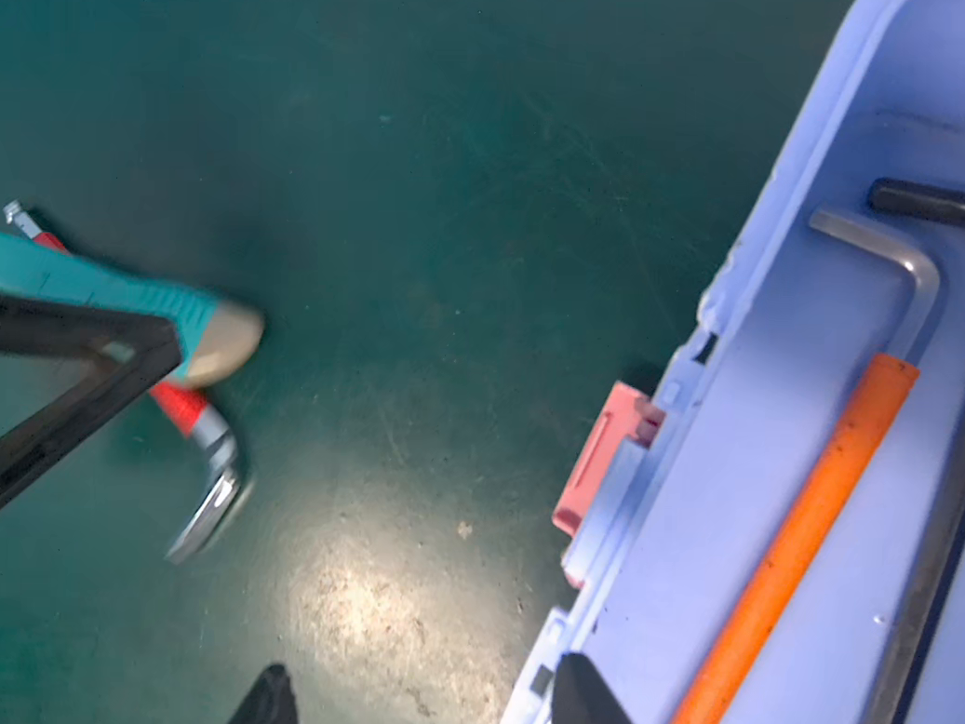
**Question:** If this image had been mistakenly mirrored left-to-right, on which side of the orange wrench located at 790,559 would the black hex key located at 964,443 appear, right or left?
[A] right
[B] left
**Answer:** [B] left

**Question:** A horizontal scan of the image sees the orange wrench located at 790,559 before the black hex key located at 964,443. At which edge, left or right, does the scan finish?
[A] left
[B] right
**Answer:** [B] right

